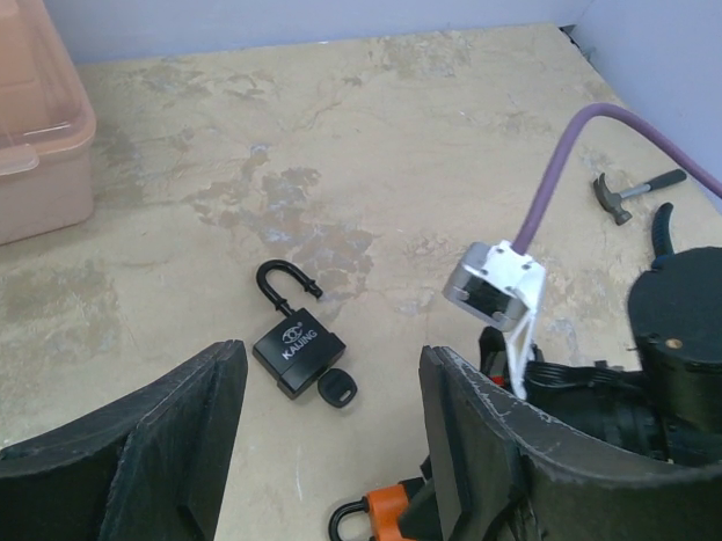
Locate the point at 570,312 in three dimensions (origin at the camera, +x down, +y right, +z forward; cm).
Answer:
(4.2, 21.0, 49.7)

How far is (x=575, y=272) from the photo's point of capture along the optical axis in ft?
1.73

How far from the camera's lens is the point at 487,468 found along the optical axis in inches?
3.08

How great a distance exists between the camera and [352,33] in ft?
2.02

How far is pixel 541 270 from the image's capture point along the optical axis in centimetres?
25.5

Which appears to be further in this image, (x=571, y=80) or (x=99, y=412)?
(x=571, y=80)

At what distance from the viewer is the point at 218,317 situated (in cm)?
39.2

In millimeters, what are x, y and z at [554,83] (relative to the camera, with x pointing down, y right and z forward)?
(-260, 270, 693)

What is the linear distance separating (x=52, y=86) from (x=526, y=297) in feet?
0.93

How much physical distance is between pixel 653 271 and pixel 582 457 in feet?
0.56

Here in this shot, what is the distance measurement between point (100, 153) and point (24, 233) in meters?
0.10

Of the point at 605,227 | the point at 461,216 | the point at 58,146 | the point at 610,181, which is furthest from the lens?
the point at 610,181

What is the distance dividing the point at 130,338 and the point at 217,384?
0.28m

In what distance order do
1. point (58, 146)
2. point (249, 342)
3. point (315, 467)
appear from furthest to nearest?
point (249, 342)
point (315, 467)
point (58, 146)

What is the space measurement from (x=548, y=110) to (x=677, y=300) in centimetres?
52.8

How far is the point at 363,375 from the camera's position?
0.40 m

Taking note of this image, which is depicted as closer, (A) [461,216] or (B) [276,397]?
(B) [276,397]

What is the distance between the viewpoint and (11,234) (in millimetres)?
360

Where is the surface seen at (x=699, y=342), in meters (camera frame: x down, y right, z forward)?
(0.026, 0.123, 0.179)

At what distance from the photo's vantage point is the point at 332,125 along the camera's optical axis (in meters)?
0.53

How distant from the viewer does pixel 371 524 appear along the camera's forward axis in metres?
0.35

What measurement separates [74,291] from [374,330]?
0.24 m

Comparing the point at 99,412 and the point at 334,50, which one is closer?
the point at 99,412
